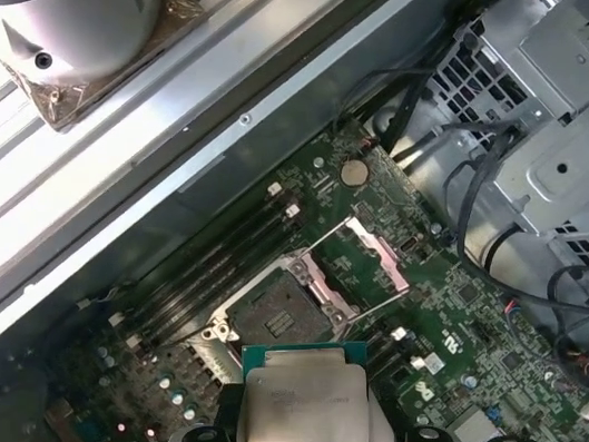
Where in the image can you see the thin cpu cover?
(365, 252)

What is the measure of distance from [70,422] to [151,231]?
16.6 centimetres

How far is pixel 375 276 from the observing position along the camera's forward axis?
330mm

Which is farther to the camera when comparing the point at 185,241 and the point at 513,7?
the point at 185,241

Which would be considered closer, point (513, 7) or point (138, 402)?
point (513, 7)

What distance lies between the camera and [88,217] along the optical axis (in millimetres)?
182

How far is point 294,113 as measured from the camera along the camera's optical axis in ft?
0.81

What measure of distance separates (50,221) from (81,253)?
20.8 cm

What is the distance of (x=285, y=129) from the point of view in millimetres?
269

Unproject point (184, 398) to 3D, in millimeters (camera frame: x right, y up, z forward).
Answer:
(-81, -130, 318)

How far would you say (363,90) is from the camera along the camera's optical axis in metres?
0.33

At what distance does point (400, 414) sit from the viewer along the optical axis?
0.13 meters

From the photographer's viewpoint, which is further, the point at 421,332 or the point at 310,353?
the point at 421,332

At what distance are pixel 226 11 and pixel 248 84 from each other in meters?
0.22

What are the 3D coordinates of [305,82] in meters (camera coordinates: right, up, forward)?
(0.005, 0.059, 0.190)

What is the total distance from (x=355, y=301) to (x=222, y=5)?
0.27 metres

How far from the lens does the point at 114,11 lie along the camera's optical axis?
12.37 inches

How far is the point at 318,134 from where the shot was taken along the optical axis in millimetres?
339

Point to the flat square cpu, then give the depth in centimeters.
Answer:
(302, 419), 15.1 centimeters
